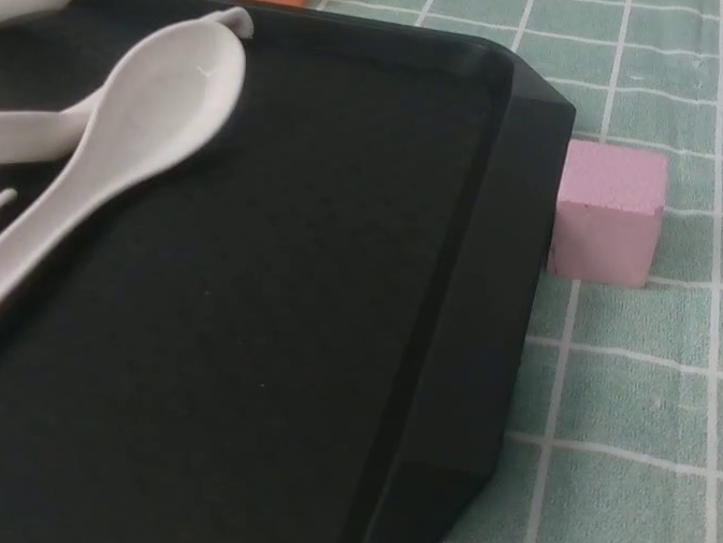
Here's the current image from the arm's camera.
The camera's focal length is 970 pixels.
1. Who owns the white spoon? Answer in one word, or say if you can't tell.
Unknown
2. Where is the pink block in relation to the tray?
The pink block is next to the tray, on the cloth to its right.
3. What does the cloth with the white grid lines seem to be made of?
It seems to be made of woven fabric.
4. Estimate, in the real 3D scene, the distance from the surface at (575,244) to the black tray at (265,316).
102mm
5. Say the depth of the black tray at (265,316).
313mm
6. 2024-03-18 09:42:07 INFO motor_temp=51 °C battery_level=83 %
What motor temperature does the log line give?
The log line gives a motor temperature of 51 °C.
